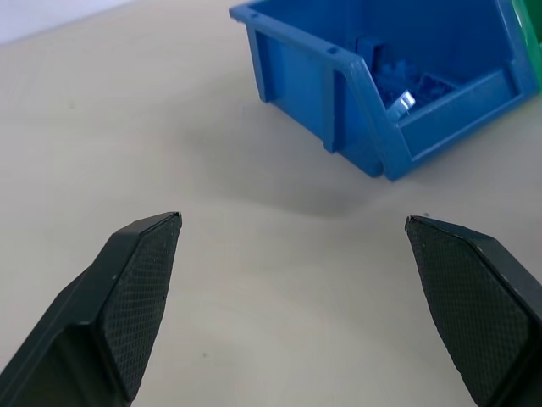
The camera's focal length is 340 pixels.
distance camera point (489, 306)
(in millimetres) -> The camera is 65 mm from point (489, 306).
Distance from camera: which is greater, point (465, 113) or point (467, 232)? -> That would be point (465, 113).
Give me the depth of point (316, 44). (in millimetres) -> I'd estimate 204 mm.
